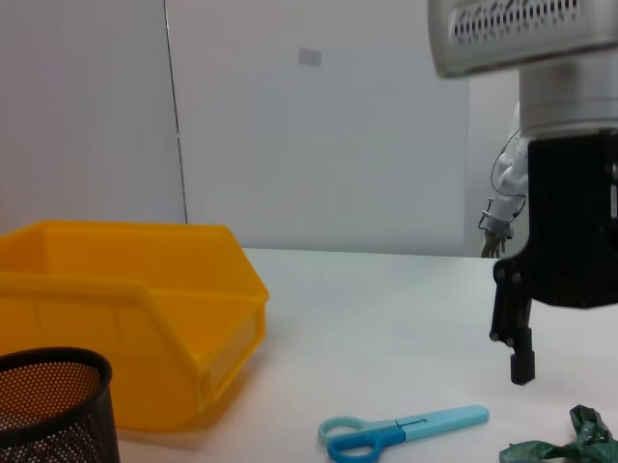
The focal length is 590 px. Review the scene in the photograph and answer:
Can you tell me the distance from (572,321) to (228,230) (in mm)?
342

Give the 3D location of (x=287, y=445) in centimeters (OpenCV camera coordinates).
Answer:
(-1.1, 14.4, 40.2)

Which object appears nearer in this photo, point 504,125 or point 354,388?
point 354,388

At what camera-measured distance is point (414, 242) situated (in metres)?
0.810

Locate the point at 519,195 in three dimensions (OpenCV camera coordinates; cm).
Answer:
(68.3, -12.1, 187.3)

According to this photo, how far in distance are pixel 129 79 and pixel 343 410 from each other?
1.652 ft

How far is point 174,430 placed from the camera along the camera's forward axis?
1.392ft

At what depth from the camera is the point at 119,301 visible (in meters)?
0.383

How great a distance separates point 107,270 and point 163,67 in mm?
382

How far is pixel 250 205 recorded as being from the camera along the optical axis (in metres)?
0.856

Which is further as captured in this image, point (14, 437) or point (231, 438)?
point (231, 438)

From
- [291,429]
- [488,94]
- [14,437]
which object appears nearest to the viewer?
[14,437]

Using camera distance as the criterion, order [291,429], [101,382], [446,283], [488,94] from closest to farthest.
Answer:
[101,382], [291,429], [446,283], [488,94]

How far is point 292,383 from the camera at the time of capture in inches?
18.96

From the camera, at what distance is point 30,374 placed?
0.323 m

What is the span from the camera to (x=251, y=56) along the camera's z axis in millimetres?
794

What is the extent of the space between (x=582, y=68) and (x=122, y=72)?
0.581 metres

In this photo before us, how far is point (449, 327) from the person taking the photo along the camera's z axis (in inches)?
22.43

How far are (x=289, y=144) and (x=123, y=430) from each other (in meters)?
0.485

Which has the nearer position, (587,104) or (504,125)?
(587,104)

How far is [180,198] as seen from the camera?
878 millimetres

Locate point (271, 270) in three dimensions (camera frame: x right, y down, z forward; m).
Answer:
(-0.040, 0.048, 0.757)

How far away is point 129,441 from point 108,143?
395 mm
